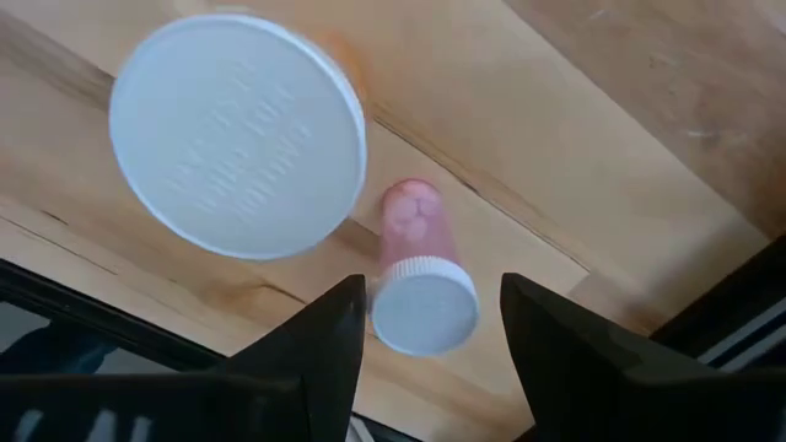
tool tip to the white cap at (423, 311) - 14 mm
